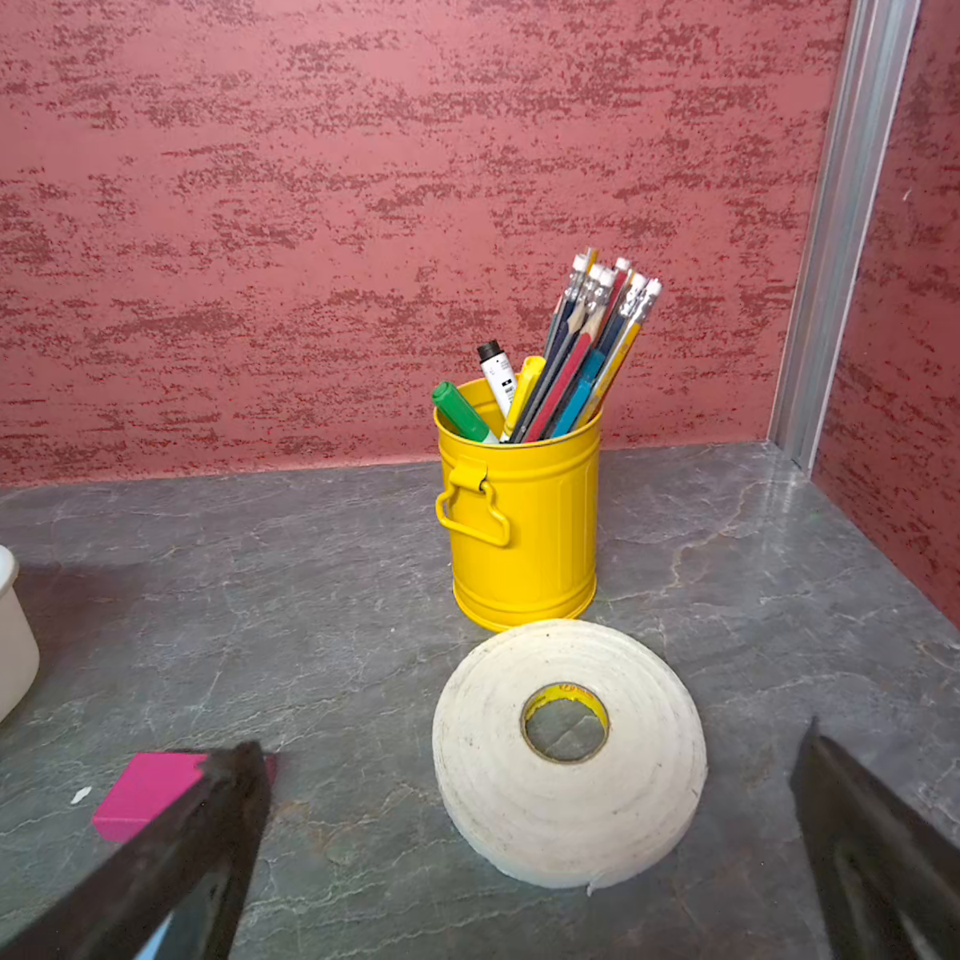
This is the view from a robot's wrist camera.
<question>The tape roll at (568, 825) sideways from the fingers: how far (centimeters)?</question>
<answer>1.7 centimeters to the right</answer>
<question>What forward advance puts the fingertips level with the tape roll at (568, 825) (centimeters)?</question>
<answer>7.0 centimeters</answer>
